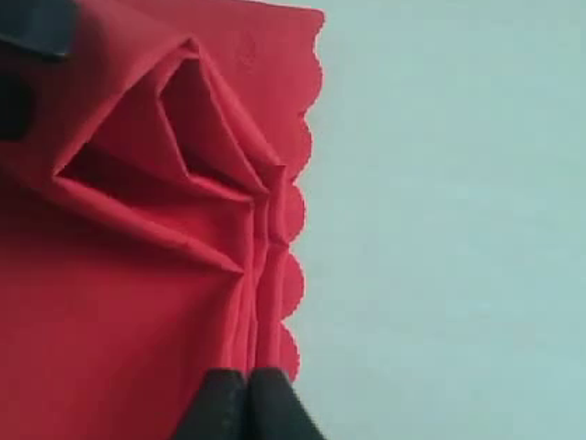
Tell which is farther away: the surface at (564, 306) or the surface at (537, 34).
surface at (537, 34)

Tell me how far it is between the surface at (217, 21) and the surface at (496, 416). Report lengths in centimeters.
25

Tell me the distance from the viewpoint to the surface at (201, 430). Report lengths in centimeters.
9

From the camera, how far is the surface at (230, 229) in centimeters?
32

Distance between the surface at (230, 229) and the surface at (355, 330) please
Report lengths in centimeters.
8

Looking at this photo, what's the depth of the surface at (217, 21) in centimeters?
38

